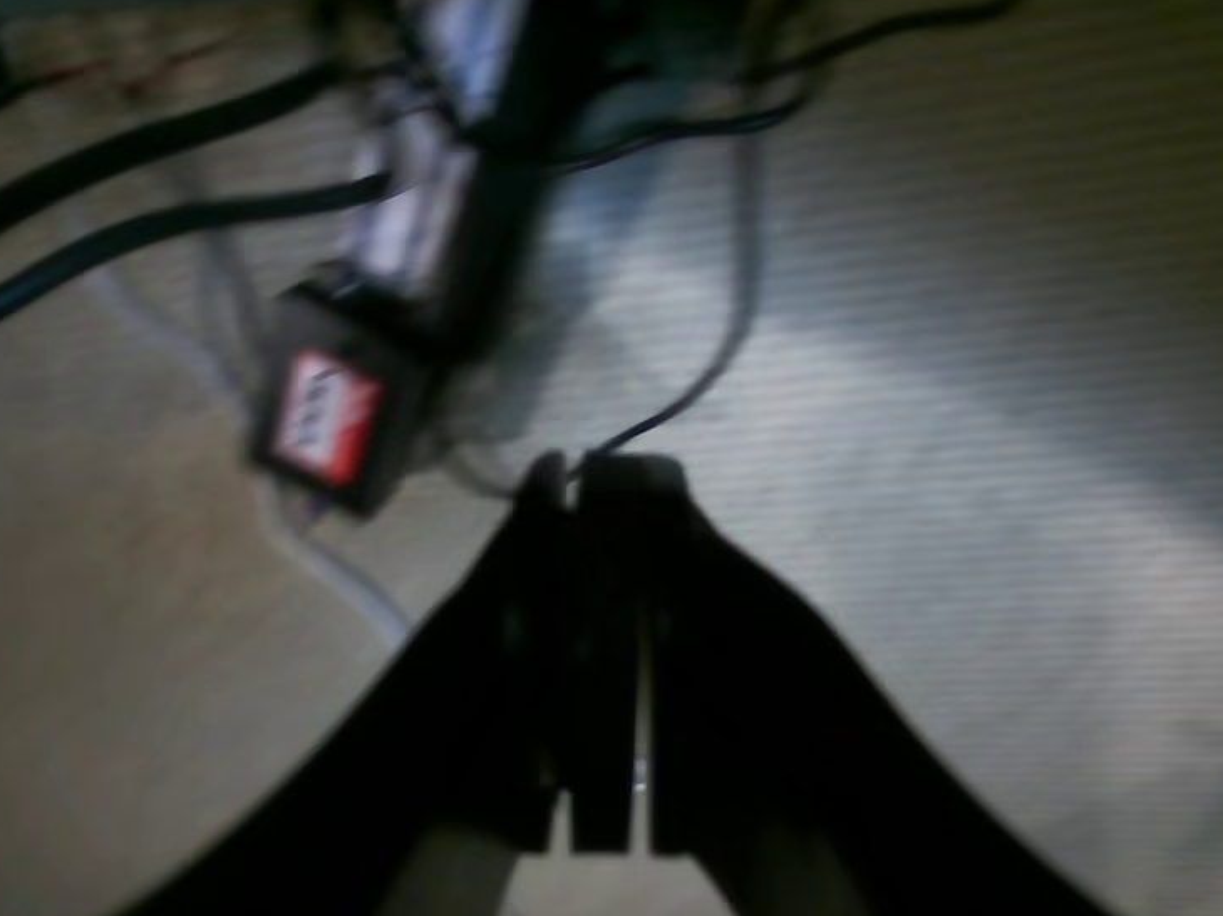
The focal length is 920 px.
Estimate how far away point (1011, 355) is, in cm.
49.6
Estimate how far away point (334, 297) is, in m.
0.510
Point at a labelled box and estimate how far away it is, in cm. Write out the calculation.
Location: (327, 417)
Edge pixels: (306, 487), (375, 292)
Size in the image = sqrt((375 - 306)**2 + (487 - 292)**2) = 207 px
Actual size ~ 12.4 cm
Distance = focal length * actual size / size in the image = 920 * 12.4 / 207 = 55.1 cm
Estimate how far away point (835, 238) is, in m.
0.482
